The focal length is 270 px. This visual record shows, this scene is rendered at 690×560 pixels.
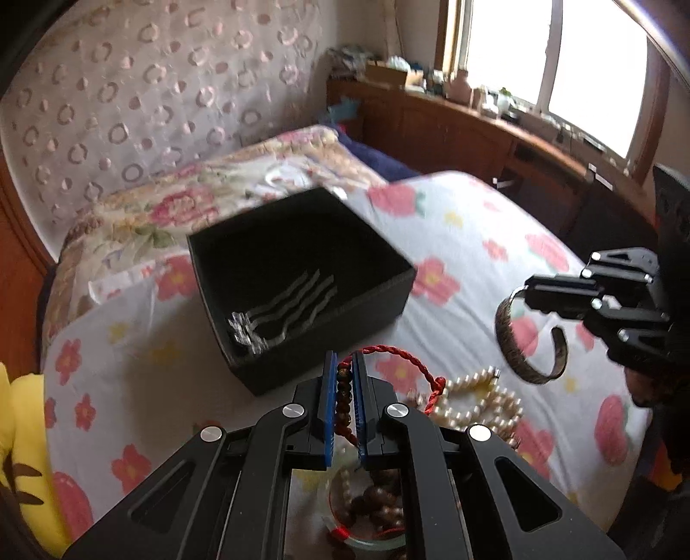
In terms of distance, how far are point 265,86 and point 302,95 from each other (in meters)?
0.31

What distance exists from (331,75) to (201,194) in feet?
5.36

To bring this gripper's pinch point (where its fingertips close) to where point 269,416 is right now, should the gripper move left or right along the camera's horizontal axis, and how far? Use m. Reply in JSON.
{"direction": "left", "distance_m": 0.024}

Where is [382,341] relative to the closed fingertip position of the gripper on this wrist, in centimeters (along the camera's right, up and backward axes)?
(2.9, -0.2, -6.7)

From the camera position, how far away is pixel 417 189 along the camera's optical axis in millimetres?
344

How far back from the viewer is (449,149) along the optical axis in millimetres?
1229

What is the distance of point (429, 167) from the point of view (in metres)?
1.41

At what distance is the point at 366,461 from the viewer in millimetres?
66

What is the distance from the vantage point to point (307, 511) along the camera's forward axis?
12.0 centimetres

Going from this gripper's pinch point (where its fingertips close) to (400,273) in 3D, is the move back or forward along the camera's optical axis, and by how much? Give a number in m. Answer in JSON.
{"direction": "forward", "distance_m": 0.050}

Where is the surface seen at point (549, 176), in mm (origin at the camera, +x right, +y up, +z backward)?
(937, 532, -855)

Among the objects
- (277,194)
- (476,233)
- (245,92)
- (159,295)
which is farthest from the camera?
(245,92)

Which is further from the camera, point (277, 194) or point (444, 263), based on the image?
point (277, 194)

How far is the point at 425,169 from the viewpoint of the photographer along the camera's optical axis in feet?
4.70

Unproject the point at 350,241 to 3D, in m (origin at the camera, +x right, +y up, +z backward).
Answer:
(0.005, 0.043, -0.223)

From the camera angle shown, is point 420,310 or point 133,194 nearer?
point 420,310

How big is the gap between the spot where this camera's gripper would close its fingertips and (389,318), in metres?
0.08

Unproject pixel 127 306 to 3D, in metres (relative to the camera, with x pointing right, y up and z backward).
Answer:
(-0.223, -0.014, -0.204)

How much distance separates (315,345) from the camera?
157 mm

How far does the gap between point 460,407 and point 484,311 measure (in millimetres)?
96

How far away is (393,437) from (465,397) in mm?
126

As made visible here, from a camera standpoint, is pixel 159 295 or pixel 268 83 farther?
pixel 268 83

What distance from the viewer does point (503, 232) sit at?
0.975 ft

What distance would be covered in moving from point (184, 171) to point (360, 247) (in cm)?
119.2

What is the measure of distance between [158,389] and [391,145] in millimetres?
1789

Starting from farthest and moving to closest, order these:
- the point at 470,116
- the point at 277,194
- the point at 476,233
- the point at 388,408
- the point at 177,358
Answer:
the point at 470,116 → the point at 277,194 → the point at 476,233 → the point at 177,358 → the point at 388,408

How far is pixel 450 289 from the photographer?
9.16 inches
